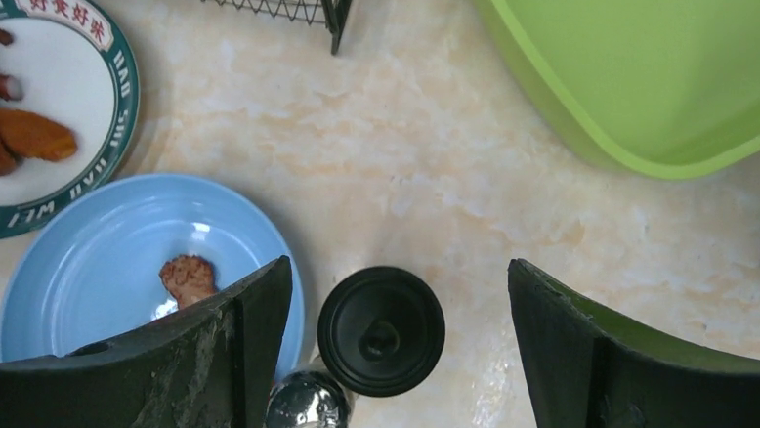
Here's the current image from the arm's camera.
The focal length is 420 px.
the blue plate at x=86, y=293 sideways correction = Left by 22.5 cm
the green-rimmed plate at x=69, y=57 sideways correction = Left by 26.0 cm
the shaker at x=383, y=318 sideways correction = Left by 0.9 cm
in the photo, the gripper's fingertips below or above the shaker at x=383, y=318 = Above
